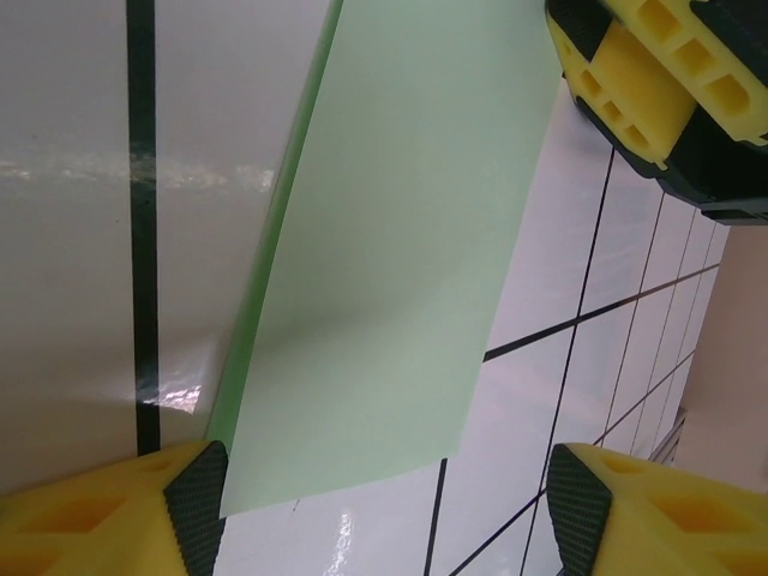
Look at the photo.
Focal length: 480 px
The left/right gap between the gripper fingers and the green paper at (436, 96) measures 0.012 metres to the right.
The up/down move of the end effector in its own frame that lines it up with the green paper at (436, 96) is 0.063 metres up.
